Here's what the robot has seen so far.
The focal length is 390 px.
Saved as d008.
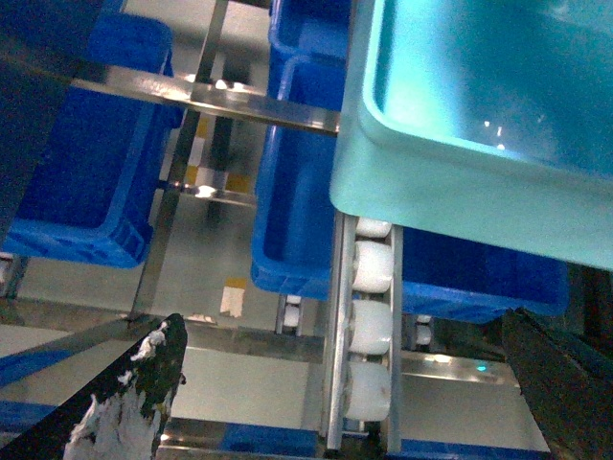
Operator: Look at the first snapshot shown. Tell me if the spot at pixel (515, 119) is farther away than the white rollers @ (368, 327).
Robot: Yes
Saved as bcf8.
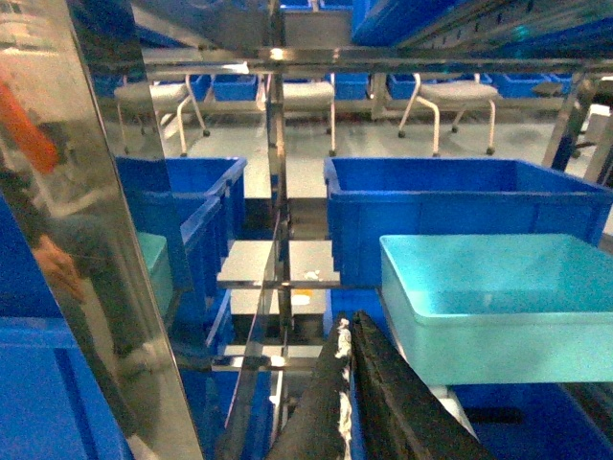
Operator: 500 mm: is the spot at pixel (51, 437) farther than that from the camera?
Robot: No
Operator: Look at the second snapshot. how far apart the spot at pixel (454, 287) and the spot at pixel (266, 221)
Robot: I get 491 mm.
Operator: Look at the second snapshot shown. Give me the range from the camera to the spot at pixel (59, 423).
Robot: About 296 mm from the camera.
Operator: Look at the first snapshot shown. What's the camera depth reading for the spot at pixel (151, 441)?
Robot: Somewhere near 82 mm.
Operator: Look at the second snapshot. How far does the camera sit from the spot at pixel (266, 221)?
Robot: It's 971 mm away.
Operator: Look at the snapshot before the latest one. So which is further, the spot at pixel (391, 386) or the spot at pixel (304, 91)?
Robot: I'd go with the spot at pixel (304, 91).
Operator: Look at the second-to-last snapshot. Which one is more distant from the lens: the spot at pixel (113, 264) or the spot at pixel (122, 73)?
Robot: That's the spot at pixel (113, 264).
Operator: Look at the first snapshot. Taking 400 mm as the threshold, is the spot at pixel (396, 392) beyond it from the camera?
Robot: No
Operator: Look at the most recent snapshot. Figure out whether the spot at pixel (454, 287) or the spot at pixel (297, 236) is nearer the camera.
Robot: The spot at pixel (454, 287).
